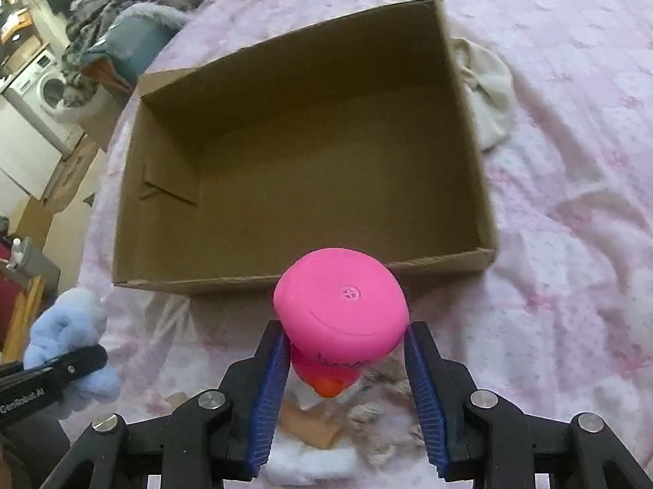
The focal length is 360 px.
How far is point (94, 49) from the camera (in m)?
0.458
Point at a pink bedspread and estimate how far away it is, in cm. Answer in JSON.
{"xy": [652, 290], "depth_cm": 17.9}
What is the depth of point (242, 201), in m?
0.344
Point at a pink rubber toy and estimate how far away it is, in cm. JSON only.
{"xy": [340, 306], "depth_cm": 11.0}
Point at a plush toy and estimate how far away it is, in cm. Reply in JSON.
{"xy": [75, 322], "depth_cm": 19.1}
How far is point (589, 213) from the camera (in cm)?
25.0
